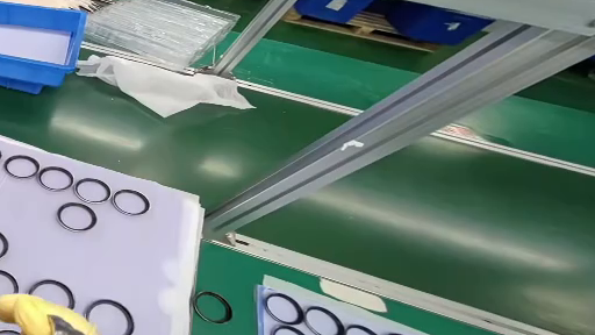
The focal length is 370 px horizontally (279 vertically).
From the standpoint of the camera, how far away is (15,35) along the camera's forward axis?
0.71 m

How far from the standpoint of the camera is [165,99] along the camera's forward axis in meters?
0.94

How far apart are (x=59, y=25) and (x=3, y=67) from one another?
292 millimetres

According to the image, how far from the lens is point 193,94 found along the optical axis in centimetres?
101.2

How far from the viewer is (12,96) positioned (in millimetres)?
776

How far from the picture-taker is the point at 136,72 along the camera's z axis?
891mm

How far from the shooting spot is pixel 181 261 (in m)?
0.54

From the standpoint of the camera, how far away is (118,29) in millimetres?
1015

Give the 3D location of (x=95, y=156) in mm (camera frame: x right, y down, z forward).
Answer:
(-558, -31, 1247)

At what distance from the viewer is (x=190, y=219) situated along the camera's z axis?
0.60 meters

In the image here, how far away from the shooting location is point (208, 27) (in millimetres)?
1244

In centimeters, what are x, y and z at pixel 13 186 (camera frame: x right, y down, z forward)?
(-32.4, 4.9, 43.9)

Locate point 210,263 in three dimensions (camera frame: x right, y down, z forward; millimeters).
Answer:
(-111, 217, 713)
